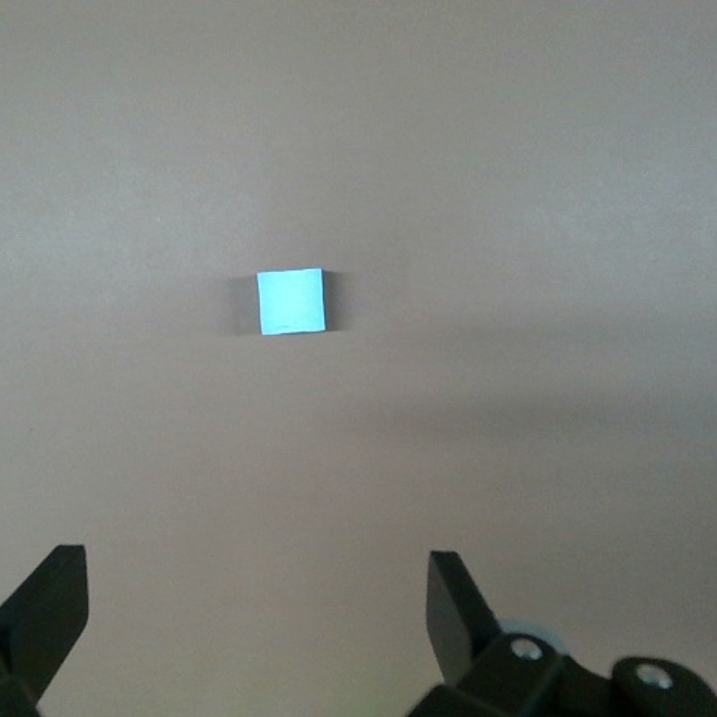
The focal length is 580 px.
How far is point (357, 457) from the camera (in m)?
0.631
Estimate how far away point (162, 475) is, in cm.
64.1
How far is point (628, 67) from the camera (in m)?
0.565
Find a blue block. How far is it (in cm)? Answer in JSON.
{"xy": [292, 295], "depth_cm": 54.8}
